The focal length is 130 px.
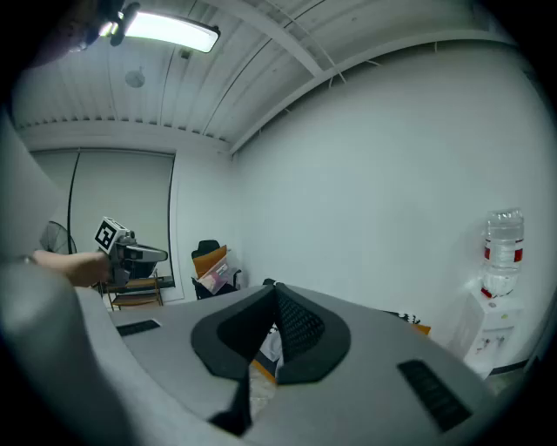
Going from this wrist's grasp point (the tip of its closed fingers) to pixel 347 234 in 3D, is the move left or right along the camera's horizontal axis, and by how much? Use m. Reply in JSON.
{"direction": "right", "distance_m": 0.566}

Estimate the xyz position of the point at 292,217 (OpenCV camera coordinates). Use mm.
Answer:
(161, -37, 1394)

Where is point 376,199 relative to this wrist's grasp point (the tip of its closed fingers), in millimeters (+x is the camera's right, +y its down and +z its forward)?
(725, -211, 715)

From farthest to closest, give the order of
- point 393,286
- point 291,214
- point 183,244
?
point 183,244 > point 291,214 > point 393,286

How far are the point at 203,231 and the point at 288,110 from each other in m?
2.17

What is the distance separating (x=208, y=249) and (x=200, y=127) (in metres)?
2.04

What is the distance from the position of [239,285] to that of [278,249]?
1.20m

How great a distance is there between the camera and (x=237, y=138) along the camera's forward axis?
6.873ft

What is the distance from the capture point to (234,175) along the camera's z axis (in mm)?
2387

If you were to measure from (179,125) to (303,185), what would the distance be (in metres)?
2.24

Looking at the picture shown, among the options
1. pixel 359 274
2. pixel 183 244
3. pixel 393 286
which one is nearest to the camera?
pixel 393 286

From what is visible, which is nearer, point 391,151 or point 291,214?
point 391,151

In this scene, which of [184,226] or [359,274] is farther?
[184,226]

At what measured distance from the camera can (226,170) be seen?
232.5cm

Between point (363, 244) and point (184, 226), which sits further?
point (184, 226)

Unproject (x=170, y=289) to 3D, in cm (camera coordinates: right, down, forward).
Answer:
(-161.9, 103.7, 151.9)

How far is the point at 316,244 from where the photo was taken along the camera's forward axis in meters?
1.18

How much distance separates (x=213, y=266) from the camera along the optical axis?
1606mm

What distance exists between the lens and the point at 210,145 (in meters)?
2.08

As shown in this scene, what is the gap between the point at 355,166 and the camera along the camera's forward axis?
92.8cm

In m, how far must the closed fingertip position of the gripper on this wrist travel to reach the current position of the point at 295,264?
1.32

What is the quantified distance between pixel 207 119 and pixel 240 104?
62.5 centimetres

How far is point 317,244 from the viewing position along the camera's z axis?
3.858ft

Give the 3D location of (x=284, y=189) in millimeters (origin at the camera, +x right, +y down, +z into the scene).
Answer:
(74, -363, 1499)

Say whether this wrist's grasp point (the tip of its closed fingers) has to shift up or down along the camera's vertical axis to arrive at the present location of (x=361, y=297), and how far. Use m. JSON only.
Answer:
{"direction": "down", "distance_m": 0.554}

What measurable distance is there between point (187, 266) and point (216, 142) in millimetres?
2250

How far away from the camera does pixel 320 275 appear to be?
113.0 centimetres
